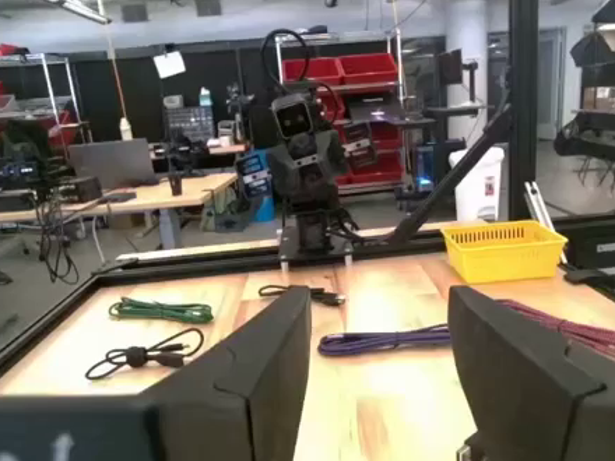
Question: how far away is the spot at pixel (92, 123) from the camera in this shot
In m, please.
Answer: 4.78

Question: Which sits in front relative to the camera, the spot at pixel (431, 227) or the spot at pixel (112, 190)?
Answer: spot at pixel (431, 227)

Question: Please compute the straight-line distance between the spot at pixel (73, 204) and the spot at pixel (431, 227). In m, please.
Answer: 1.75

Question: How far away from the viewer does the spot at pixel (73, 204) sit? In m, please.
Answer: 2.07

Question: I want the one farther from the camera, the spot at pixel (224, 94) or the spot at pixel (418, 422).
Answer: spot at pixel (224, 94)

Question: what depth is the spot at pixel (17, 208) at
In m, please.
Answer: 2.08

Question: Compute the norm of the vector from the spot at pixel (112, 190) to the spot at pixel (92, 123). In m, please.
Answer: 2.86

